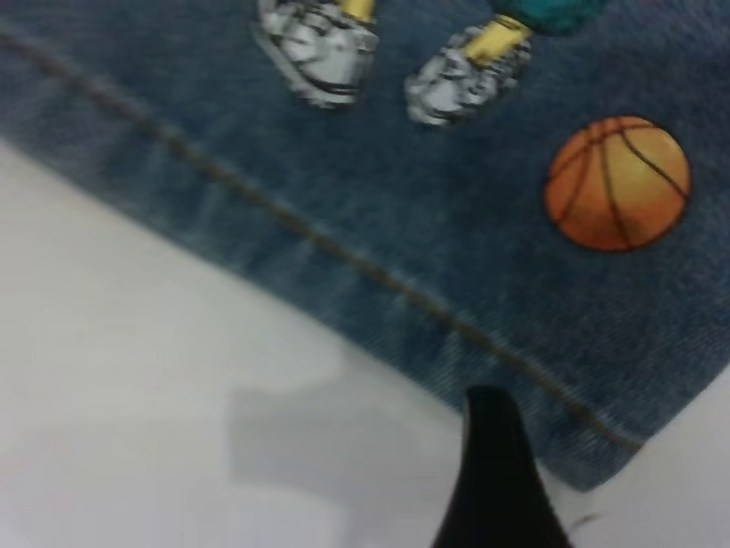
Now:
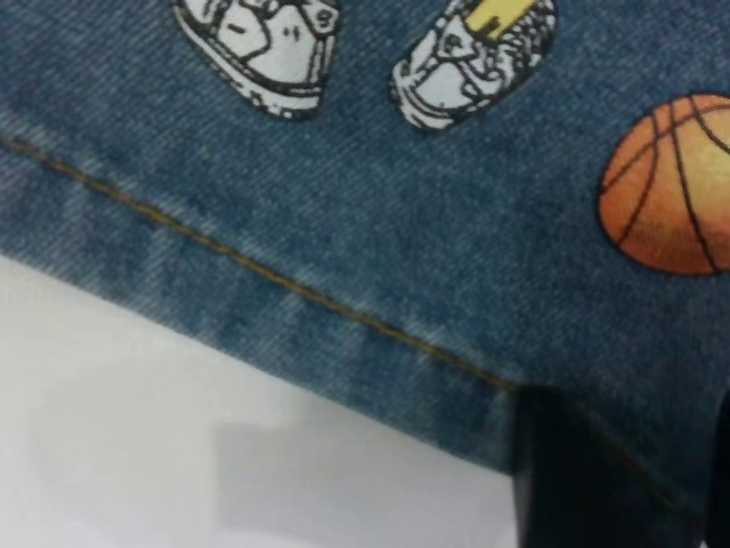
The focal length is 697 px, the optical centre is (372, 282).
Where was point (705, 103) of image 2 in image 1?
[628, 122]
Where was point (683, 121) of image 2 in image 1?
[610, 134]
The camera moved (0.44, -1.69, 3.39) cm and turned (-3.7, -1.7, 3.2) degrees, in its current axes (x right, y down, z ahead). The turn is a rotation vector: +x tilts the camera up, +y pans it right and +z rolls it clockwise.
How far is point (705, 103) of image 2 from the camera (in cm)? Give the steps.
Match in image 1: (628, 122)
Lens distortion: small
With the camera's turn undone = (628, 122) rotated by (3.7, 1.7, -3.2) degrees = (646, 57)
Shift in x = 646 - 705 = -59 px
Pixels from centre = 646 - 372 = 274 px
Depth = (focal length × move right - pixels from centre × move ahead) / shift = (697 × 0.44 - 274 × 3.39) / (-59) = (306.68 - 928.86) / (-59) = -622.18 / (-59) = 10.5 cm
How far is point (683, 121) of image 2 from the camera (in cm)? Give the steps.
Match in image 1: (610, 134)
Lens distortion: small
With the camera's turn undone = (610, 134) rotated by (3.7, 1.7, -3.2) degrees = (627, 70)
Shift in x = 627 - 683 = -56 px
Pixels from centre = 627 - 372 = 255 px
Depth = (focal length × move right - pixels from centre × move ahead) / shift = (697 × 0.44 - 255 × 3.39) / (-56) = (306.68 - 864.45) / (-56) = -557.77 / (-56) = 10.0 cm
